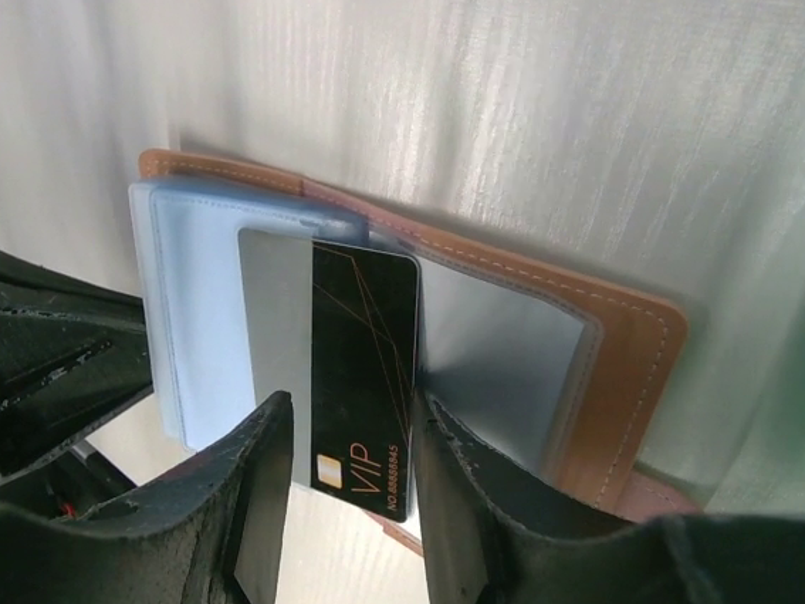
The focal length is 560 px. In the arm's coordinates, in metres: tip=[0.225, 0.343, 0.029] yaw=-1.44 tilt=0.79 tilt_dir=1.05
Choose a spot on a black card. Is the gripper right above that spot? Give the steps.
Black card: at (365, 365)
Where the gripper would land: (368, 391)
Gap right in the image ≈ -0.001 m
Gap up in the image ≈ 0.007 m
Image right, in the arm's axes = (cos(yaw), sin(yaw)) = (cos(-1.44), sin(-1.44)) = (0.130, -0.991)
Image up, in the arm's axes = (-sin(yaw), cos(yaw)) = (0.991, 0.130)
Move = gap right · image right + gap up · image up = -0.001 · (0.130, -0.991) + 0.007 · (0.991, 0.130) = (0.007, 0.002) m
New position = tip + move = (0.225, 0.343) + (0.007, 0.002) = (0.232, 0.345) m
Distance to move = √(0.007² + 0.002²) = 0.007 m
Lined up (within 0.02 m)? 0.007 < 0.02, so yes
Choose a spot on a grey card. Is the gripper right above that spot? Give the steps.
Grey card: at (276, 300)
Where the gripper would land: (368, 391)
Gap right in the image ≈ -0.029 m
Gap up in the image ≈ 0.021 m
Image right, in the arm's axes = (cos(yaw), sin(yaw)) = (cos(-1.44), sin(-1.44)) = (0.130, -0.991)
Image up, in the arm's axes = (-sin(yaw), cos(yaw)) = (0.991, 0.130)
Move = gap right · image right + gap up · image up = -0.029 · (0.130, -0.991) + 0.021 · (0.991, 0.130) = (0.017, 0.031) m
New position = tip + move = (0.225, 0.343) + (0.017, 0.031) = (0.242, 0.374) m
Distance to move = √(0.017² + 0.031²) = 0.035 m
Lined up (within 0.02 m)? 0.035 ≥ 0.02, so no
